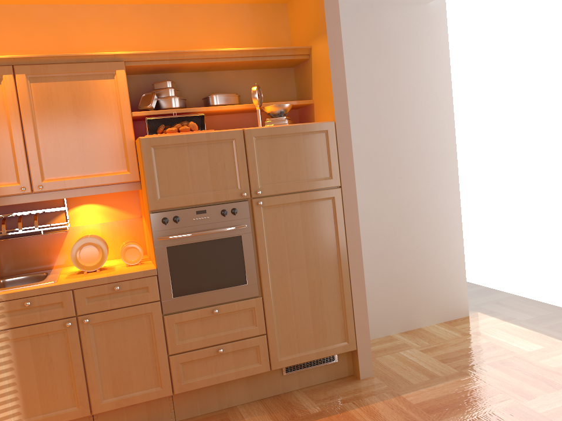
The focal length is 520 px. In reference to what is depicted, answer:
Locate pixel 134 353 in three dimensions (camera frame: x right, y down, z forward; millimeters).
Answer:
(-829, 811, 2913)

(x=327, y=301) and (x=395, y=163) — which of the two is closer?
(x=327, y=301)

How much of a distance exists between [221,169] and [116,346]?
1.16 meters

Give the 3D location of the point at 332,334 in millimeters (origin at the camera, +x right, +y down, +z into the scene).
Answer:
(334, 801, 3325)

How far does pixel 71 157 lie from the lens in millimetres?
2996

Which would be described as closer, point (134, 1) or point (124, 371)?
point (124, 371)

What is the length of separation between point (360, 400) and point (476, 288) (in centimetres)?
261

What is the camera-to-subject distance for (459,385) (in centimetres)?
316

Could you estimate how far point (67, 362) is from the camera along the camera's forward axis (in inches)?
110

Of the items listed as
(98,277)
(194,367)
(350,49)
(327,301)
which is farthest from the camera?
(350,49)

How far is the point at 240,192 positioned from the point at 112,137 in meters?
0.83

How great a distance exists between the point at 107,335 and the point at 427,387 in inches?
76.3

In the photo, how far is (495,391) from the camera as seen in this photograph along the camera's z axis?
9.98ft

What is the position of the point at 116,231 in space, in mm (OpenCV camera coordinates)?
(-1087, 140, 3406)

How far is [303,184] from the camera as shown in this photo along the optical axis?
319 cm

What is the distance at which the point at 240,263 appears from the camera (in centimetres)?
309

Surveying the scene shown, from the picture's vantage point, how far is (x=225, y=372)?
3091 millimetres

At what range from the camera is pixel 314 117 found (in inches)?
139

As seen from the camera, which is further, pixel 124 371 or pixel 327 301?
pixel 327 301

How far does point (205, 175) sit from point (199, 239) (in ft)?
1.22

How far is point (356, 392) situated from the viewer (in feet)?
10.6

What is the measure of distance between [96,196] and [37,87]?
0.77 meters

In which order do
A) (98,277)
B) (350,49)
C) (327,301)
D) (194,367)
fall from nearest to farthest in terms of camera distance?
(98,277)
(194,367)
(327,301)
(350,49)
